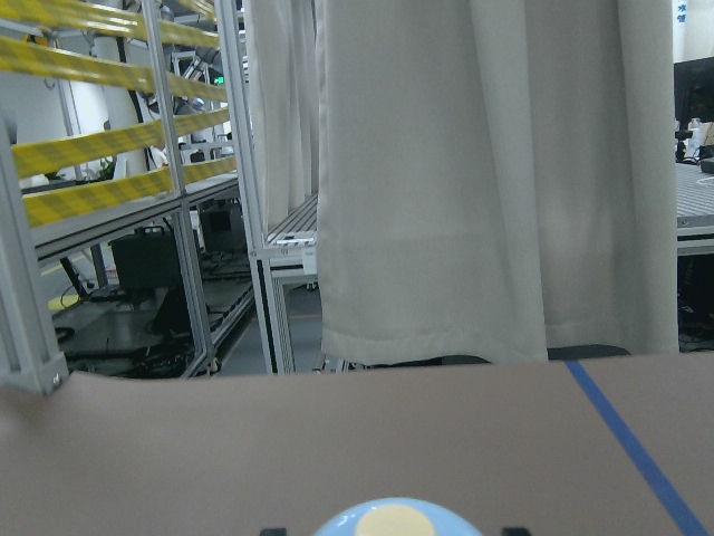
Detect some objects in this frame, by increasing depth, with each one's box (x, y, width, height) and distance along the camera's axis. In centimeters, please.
- beige curtain: [316, 0, 361, 364], 82.9 cm
- beige curtain: [245, 0, 73, 231], 121.1 cm
- yellow striped tape: [0, 37, 154, 56], 127.2 cm
- yellow striped tape: [12, 108, 217, 70], 133.3 cm
- yellow striped tape: [23, 168, 149, 59], 138.2 cm

